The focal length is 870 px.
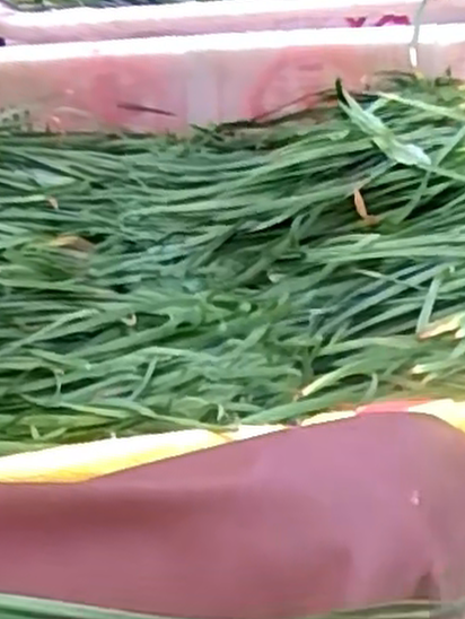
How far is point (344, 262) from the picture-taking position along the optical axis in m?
0.711

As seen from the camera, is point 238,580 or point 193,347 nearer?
point 238,580

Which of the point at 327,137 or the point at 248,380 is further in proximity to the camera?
the point at 327,137

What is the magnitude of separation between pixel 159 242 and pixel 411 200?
0.223m

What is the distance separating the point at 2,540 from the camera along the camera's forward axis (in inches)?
18.19

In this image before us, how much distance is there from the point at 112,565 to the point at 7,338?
0.265m

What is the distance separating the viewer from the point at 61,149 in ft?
2.719

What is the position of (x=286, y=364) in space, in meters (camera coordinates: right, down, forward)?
(0.039, 0.039, 0.639)

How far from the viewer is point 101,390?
2.029ft

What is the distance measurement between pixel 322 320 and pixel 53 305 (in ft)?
0.682

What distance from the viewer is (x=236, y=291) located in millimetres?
729

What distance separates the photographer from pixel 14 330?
67.2 centimetres

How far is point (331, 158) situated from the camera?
0.776 metres

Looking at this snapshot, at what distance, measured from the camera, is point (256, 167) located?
80.3 centimetres

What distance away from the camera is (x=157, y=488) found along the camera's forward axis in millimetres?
458

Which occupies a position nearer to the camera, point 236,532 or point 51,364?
point 236,532

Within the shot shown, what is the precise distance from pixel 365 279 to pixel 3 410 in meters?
0.285

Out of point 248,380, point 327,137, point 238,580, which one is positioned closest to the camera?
point 238,580

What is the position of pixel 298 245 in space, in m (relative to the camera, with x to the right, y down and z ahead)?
(0.057, -0.055, 0.744)

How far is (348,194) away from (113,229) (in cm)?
20.5

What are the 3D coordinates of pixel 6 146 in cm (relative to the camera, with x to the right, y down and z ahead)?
(-20.9, -15.1, 80.5)

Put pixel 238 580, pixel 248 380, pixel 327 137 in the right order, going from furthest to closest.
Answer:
pixel 327 137 → pixel 248 380 → pixel 238 580

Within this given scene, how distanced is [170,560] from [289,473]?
2.80 inches
